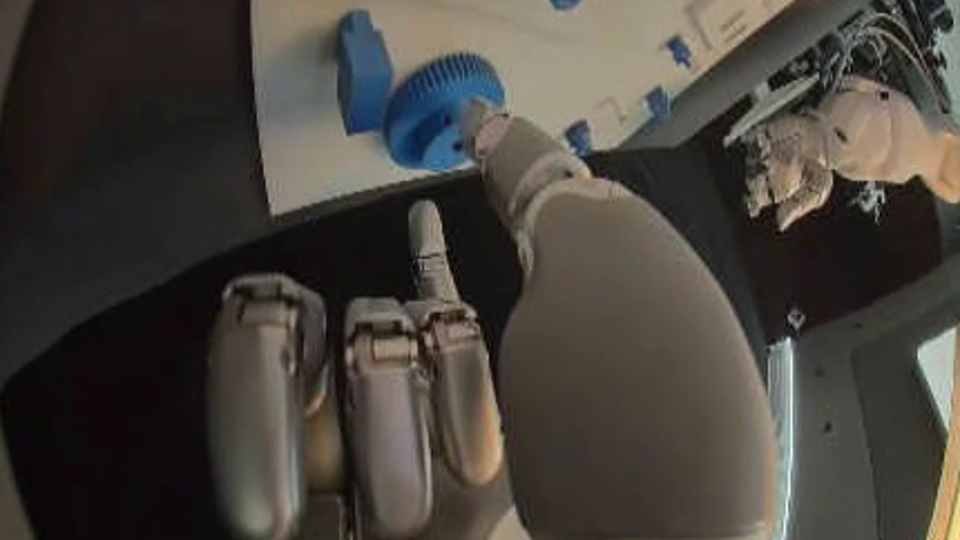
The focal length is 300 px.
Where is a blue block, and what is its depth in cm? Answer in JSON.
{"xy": [365, 70], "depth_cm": 7.1}
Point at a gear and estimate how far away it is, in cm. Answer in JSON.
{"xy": [436, 110], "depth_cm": 11.7}
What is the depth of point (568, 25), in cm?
12.9
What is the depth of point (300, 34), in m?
0.068
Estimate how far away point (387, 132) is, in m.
0.121
